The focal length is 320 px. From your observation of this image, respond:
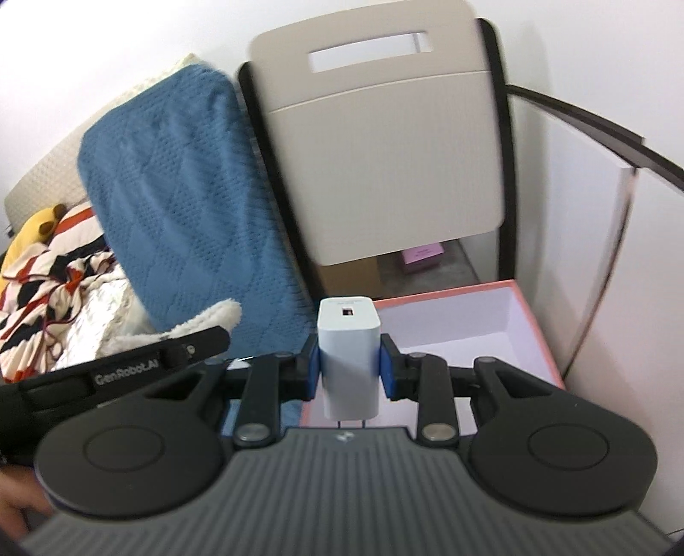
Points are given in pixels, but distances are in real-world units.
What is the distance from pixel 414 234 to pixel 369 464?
16.78 inches

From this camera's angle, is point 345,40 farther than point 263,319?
No

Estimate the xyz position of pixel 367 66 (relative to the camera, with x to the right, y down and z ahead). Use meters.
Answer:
(0.026, -0.246, 0.337)

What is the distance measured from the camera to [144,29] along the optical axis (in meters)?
0.865

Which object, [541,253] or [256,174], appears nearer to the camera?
[256,174]

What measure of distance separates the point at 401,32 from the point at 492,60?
125mm

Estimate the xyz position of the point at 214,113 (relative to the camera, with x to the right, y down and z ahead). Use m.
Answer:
(-0.177, -0.202, 0.363)

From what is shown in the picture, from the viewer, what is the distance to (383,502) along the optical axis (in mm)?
40

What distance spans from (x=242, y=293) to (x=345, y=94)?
35.4cm

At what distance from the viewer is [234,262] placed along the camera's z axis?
19.29 inches

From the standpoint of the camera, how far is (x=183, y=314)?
55.9 cm

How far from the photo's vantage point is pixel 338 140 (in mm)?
386

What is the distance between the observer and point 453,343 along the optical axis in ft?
1.702

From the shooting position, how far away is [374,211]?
17.21 inches

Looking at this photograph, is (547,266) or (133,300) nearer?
(547,266)

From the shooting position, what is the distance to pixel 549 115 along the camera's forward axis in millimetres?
370

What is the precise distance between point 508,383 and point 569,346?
46.3cm

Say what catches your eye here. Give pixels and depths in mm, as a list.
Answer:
- white charger block [349, 364]: 120 mm
- open pink-rimmed box [530, 317]: 388 mm
